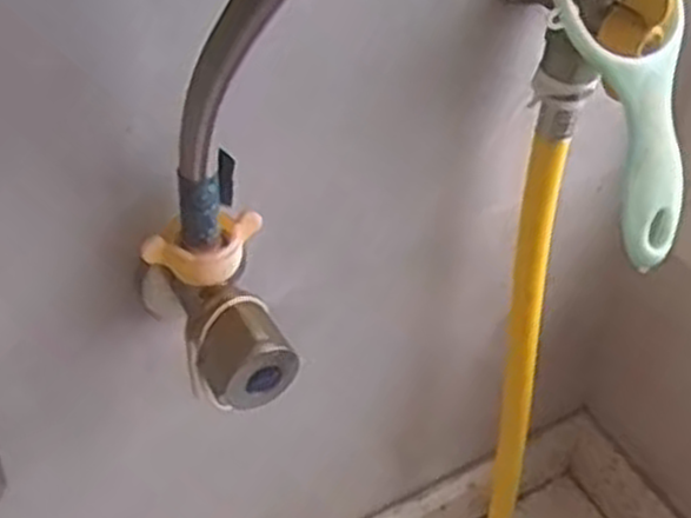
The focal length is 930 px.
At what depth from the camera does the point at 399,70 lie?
0.384 metres

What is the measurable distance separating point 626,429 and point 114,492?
0.355 m

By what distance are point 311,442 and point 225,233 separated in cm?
21.6

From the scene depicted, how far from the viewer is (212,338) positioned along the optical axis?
0.358 m

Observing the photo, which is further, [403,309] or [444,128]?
[403,309]

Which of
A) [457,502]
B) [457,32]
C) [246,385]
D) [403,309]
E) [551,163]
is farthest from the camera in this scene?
[457,502]

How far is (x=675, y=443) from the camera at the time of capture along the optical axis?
0.624 meters

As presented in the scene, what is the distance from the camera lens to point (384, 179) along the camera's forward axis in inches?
16.54

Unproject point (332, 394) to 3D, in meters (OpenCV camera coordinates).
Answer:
(-0.007, 0.074, 0.515)

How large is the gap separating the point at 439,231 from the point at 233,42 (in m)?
0.220

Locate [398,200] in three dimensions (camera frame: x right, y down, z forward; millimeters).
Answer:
(25, -27, 434)

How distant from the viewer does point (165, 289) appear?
15.47 inches

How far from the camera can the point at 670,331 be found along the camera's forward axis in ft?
1.949

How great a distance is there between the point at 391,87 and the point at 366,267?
102mm

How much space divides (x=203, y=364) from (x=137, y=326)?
0.209 feet

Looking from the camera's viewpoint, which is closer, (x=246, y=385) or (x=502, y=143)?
(x=246, y=385)

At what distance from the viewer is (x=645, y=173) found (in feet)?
1.201

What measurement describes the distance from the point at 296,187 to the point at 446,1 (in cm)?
9.9

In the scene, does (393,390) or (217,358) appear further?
(393,390)

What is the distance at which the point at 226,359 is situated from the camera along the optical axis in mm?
351

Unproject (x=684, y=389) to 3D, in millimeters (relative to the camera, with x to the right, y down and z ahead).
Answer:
(216, 82, 602)

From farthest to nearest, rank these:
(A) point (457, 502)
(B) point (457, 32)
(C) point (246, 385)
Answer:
(A) point (457, 502)
(B) point (457, 32)
(C) point (246, 385)

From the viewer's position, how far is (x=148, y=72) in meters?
0.326
